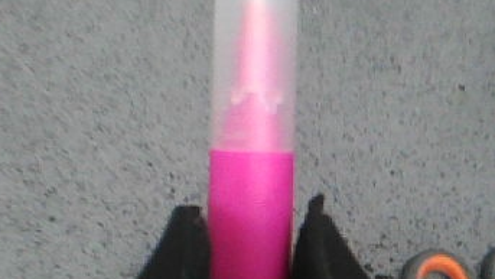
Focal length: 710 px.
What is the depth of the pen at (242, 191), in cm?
11.3
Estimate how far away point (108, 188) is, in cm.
33.0
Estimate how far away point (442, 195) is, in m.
0.340
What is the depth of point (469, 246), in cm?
32.2
